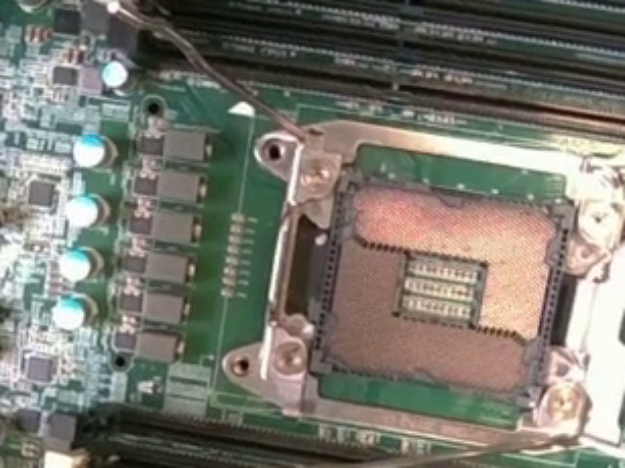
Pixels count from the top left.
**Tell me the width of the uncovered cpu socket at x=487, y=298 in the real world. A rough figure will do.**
Around 9 cm.

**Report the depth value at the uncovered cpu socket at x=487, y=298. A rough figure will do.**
Around 20 cm.

